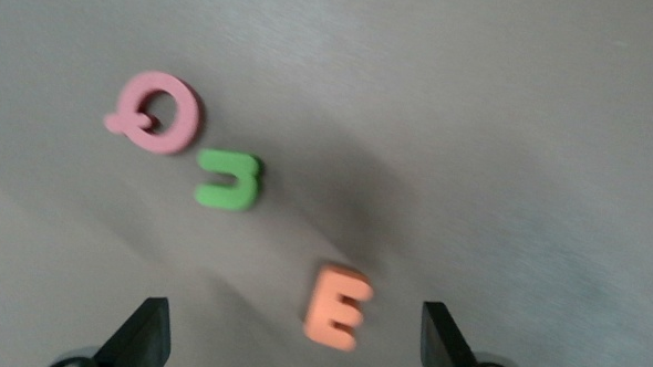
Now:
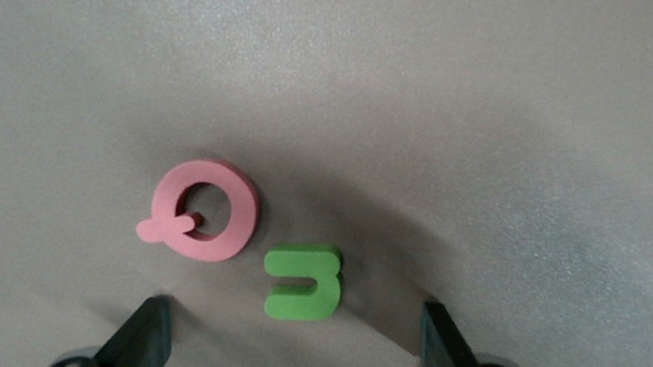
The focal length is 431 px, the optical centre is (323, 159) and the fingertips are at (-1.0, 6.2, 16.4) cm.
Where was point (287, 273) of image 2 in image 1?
[214, 169]
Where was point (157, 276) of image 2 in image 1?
[117, 164]
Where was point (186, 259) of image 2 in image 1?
[139, 149]
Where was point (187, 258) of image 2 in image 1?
[140, 148]
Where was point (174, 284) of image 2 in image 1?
[129, 171]
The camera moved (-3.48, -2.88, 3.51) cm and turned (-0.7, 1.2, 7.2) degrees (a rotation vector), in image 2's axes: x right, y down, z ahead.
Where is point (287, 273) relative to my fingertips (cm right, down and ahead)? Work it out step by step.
Match in image 1: (214, 169)
Lens distortion: small
Without the rotation = (214, 169) rotated by (0.7, -1.2, -7.2) degrees = (206, 178)
Parallax in y = 178 − 273 = -95 px
Pixels from centre = 178 − 159 = 19 px
Depth = (focal length × move down − pixels from centre × move ahead) / parallax = (431 × (-2.88) − 19 × 3.51) / (-95) = (-1241.28 − 66.69) / (-95) = -1307.97 / (-95) = 13.8 cm
Right of the camera = (x − centre x) × depth / focal length = (287 − 323) × 13.8 / 431 = -1.2 cm
Down from the camera = (y − centre y) × depth / focal length = (273 − 159) × 13.8 / 431 = 3.7 cm
Offset = (right, down, depth) − fingertips = (-1.2, 3.7, 13.8) − (-1.0, 6.2, 16.4) = (-0.2, -2.5, -2.6) cm
Between the fingers? no
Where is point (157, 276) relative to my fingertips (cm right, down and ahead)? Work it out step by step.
Match in image 1: (117, 164)
Lens distortion: small
Without the rotation = (117, 164) rotated by (0.7, -1.2, -7.2) degrees = (108, 185)
Parallax in y = 185 − 276 = -91 px
Pixels from centre = 185 − 159 = 26 px
Depth = (focal length × move down − pixels from centre × move ahead) / parallax = (431 × (-2.88) − 26 × 3.51) / (-91) = (-1241.28 − 91.26) / (-91) = -1332.54 / (-91) = 14.6 cm
Right of the camera = (x − centre x) × depth / focal length = (157 − 323) × 14.6 / 431 = -5.6 cm
Down from the camera = (y − centre y) × depth / focal length = (276 − 159) × 14.6 / 431 = 4.0 cm
Offset = (right, down, depth) − fingertips = (-5.6, 4.0, 14.6) − (-1.0, 6.2, 16.4) = (-4.6, -2.2, -1.8) cm
Between the fingers? no
